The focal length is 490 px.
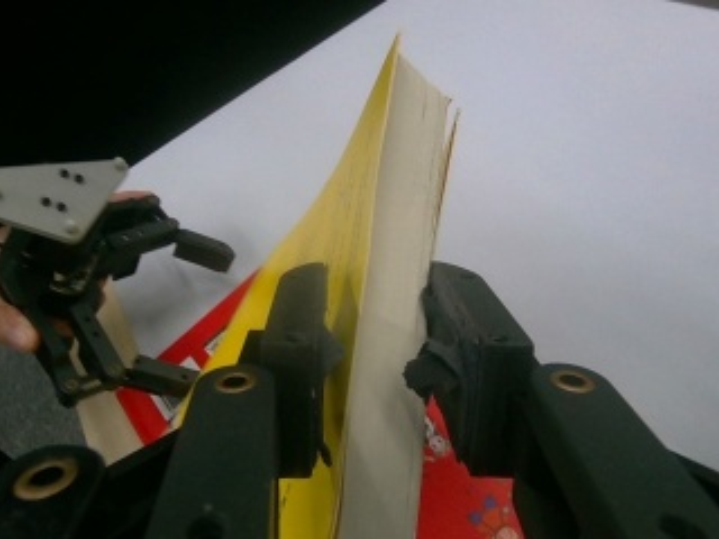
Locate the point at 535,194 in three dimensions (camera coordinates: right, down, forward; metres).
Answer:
(0.115, -0.049, 0.327)

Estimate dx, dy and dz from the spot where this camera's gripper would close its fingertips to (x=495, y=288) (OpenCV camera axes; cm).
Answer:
(7.7, 0.5, 17.9)

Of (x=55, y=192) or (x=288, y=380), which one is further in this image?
(x=55, y=192)

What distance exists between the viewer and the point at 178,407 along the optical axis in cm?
28.4

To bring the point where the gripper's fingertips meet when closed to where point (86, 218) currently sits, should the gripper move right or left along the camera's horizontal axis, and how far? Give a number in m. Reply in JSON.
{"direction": "left", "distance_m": 0.139}

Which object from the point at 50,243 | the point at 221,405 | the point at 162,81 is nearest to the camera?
the point at 221,405

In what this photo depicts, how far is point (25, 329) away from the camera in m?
0.246

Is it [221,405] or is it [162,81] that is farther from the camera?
[162,81]

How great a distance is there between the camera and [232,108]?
50.3cm

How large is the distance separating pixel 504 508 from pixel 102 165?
0.852 ft

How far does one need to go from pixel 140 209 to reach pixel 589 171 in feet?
0.977

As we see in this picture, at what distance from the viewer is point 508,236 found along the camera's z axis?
1.023 feet

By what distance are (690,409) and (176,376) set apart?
25.9 cm

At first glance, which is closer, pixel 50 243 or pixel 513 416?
pixel 513 416

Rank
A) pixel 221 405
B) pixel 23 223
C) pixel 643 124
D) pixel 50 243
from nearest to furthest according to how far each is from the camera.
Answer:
pixel 221 405, pixel 23 223, pixel 50 243, pixel 643 124

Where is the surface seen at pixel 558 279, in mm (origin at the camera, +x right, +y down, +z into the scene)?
(113, 6, 285)

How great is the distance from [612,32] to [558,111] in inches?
4.01

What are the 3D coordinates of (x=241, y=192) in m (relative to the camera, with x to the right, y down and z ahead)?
(-0.102, -0.067, 0.416)

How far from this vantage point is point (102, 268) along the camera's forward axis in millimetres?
288

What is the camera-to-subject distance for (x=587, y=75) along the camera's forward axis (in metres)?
0.383

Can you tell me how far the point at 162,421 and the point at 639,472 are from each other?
0.925ft

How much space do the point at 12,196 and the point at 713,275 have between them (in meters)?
0.352

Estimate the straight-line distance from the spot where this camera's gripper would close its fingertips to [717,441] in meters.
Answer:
0.195

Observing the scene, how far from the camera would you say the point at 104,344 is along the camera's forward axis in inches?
10.26

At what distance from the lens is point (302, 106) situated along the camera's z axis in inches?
18.41

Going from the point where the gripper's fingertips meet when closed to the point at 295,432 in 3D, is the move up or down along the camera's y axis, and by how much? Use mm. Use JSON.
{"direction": "down", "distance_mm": 19}

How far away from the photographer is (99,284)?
298 mm
